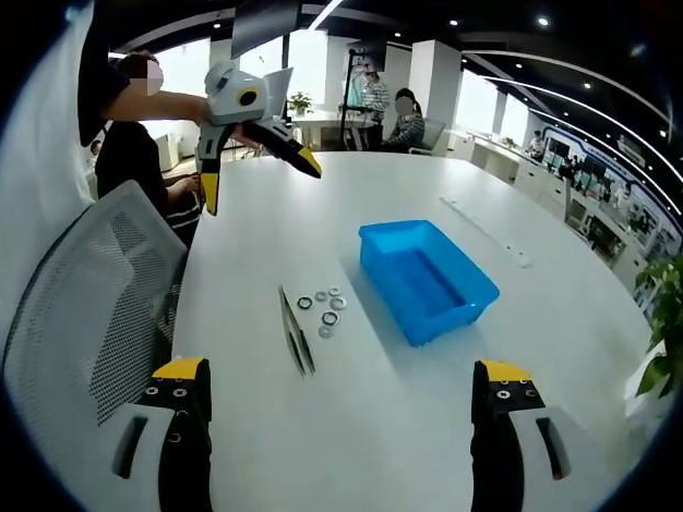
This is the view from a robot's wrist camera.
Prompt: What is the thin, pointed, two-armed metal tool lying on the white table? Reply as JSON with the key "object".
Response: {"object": "tweezers"}

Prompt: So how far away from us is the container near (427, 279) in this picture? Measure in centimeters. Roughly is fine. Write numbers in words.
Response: Thirty centimetres

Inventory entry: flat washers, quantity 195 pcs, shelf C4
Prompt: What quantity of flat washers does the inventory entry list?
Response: 195 pcs

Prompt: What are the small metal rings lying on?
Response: The white table

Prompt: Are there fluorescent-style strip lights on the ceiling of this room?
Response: Yes, there are bright strip lights on the ceiling.

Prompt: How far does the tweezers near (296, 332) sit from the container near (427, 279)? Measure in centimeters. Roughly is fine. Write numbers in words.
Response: Nineteen centimetres

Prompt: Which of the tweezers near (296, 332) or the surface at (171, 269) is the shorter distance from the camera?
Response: The tweezers near (296, 332)

